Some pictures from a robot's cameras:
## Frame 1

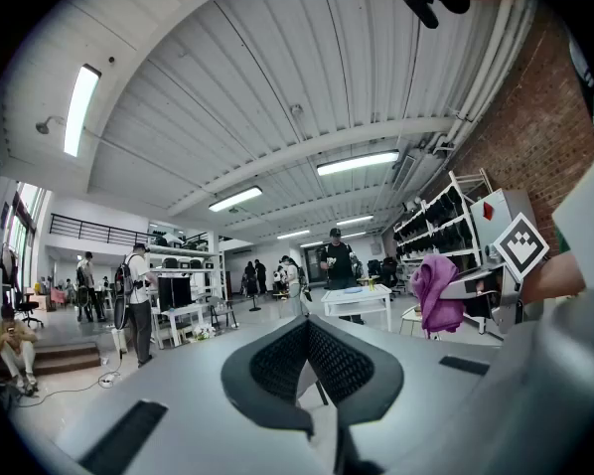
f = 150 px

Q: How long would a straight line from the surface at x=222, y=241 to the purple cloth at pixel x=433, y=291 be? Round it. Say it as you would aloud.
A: Six hundred fifty-four centimetres
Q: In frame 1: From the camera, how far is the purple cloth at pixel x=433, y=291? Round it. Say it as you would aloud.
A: Eighteen centimetres
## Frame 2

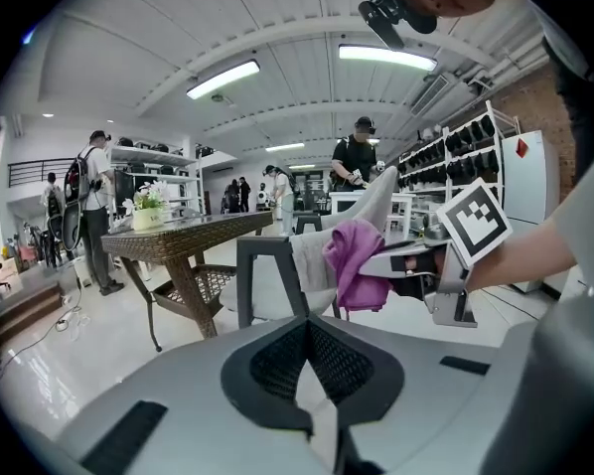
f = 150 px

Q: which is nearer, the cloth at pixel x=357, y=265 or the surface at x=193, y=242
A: The cloth at pixel x=357, y=265
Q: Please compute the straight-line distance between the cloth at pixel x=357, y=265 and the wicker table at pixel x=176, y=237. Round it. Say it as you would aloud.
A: Thirty-six centimetres
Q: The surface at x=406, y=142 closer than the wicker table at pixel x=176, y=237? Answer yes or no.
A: No
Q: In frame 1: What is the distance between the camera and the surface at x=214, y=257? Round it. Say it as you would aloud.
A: Four hundred five centimetres
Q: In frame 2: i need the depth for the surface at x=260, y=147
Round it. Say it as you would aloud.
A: Four hundred eighty-six centimetres
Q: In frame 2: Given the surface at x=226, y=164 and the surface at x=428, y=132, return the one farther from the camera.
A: The surface at x=226, y=164
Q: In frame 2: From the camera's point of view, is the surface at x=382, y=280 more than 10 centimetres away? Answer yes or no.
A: Yes
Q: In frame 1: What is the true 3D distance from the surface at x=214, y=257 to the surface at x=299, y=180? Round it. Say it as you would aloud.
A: Three hundred nineteen centimetres
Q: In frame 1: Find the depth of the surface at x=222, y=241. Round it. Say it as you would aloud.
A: Five hundred eighty-six centimetres
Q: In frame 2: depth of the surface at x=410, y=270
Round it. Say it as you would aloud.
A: Fifteen centimetres
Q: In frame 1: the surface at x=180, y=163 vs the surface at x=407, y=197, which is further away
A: The surface at x=407, y=197
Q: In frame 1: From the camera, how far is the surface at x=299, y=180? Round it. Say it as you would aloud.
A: Two hundred ninety-five centimetres
